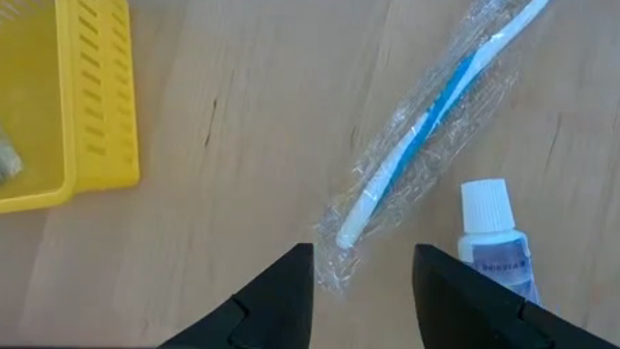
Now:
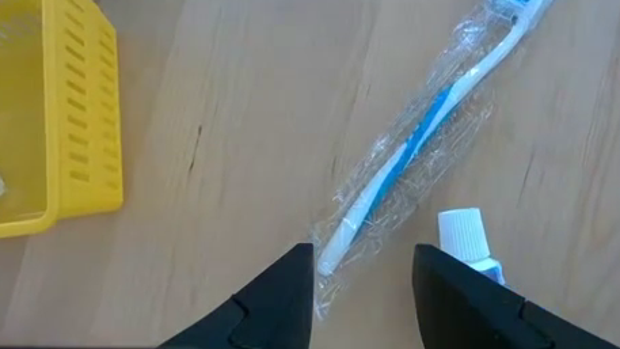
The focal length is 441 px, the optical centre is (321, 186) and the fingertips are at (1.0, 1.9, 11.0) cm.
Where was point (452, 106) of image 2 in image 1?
[475, 74]
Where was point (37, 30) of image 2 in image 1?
[49, 4]
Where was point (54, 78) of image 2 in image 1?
[69, 52]
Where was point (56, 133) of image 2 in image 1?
[71, 107]
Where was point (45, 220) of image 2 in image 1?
[62, 193]
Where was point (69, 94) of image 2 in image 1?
[84, 66]
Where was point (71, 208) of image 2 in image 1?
[88, 181]
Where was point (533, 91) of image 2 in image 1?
[561, 56]
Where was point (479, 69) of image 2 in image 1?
[504, 35]
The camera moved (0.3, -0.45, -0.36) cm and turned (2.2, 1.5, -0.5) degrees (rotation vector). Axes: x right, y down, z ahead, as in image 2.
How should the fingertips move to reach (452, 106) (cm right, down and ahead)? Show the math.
In image 1: (475, 74)
Lens distortion: small, but the point shifts too little to triangulate reliably
Depth ~ 17.7 cm
Right of the camera = (x - centre x) * depth / focal length = (452 - 321) * 17.7 / 441 = 5.3 cm
Down from the camera = (y - centre y) * depth / focal length = (106 - 186) * 17.7 / 441 = -3.2 cm
Offset = (right, down, depth) - fingertips = (5.3, -3.2, 17.7) - (1.0, 1.9, 11.0) = (4.3, -5.1, 6.7) cm
Between the fingers? no
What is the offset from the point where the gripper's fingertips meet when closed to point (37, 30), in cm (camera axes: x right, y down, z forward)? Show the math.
In image 1: (49, 4)
Lens distortion: small
Without the rotation = (49, 4) rotated by (-2.2, -1.5, 0.5) degrees = (39, 18)
Disparity in y = 18 - 30 = -12 px
Pixels from centre = 18 - 186 = -168 px
Depth = (focal length * move down - pixels from centre * move ahead) / disparity = (441 * (-0.45) - (-168) * (-0.36)) / (-12) = (-198.45 - 60.48) / (-12) = -258.93 / (-12) = 21.6 cm
Right of the camera ~ -14.2 cm
Down from the camera ~ -7.7 cm
Offset = (right, down, depth) - fingertips = (-14.2, -7.7, 21.6) - (1.0, 1.9, 11.0) = (-15.2, -9.6, 10.6) cm
Between the fingers? no
